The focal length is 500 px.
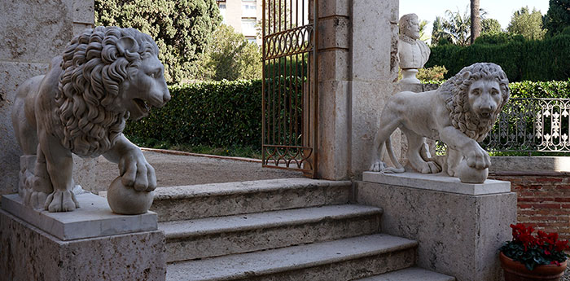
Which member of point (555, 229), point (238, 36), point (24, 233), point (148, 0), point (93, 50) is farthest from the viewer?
point (238, 36)

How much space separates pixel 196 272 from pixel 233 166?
4159 mm

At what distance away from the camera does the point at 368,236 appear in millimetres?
4359

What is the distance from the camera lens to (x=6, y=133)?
9.89 feet

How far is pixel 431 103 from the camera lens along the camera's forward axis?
416 centimetres

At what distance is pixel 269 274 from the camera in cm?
332

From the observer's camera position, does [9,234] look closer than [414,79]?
Yes

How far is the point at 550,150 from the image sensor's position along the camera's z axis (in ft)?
28.3

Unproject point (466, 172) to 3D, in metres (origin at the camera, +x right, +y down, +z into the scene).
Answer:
(1.38, 0.24, 3.77)

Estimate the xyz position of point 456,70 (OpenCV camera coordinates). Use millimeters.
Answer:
(7569, -3092, 22000)

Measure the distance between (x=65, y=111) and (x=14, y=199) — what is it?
96cm

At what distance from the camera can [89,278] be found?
2191 mm

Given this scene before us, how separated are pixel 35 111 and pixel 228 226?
164cm

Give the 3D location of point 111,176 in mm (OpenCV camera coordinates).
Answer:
(-2077, 430, 5980)

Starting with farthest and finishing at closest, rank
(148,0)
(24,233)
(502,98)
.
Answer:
(148,0) → (502,98) → (24,233)

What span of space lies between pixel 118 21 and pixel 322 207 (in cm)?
1602

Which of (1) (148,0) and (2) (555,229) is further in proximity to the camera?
(1) (148,0)

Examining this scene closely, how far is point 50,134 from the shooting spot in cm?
234

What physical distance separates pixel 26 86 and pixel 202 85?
1018 cm

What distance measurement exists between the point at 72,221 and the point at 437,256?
2.91m

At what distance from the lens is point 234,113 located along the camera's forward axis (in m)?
11.7

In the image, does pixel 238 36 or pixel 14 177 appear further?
pixel 238 36

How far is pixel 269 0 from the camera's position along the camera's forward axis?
19.6ft
